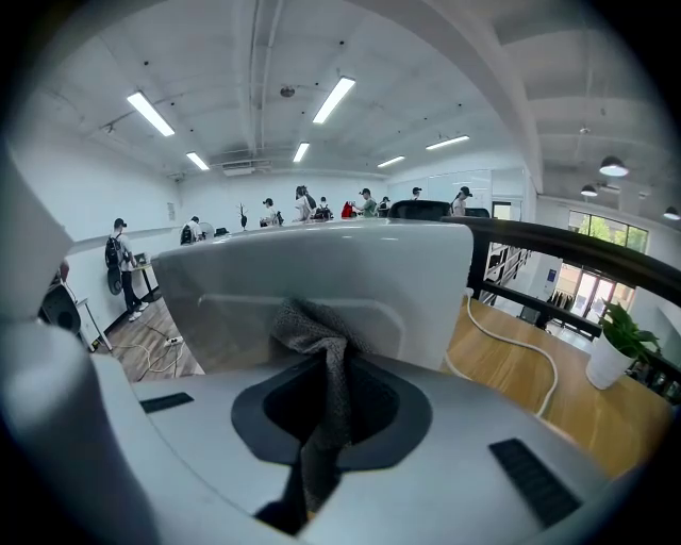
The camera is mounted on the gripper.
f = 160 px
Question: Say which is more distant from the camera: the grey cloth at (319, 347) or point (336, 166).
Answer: point (336, 166)

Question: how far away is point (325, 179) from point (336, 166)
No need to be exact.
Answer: 0.6 m

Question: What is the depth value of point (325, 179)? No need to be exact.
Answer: 4.9 m

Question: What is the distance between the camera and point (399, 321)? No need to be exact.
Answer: 0.1 m

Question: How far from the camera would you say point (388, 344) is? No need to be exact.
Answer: 0.1 m

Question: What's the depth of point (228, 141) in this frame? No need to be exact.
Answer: 2.9 m

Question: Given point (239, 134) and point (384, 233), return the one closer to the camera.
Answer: point (384, 233)

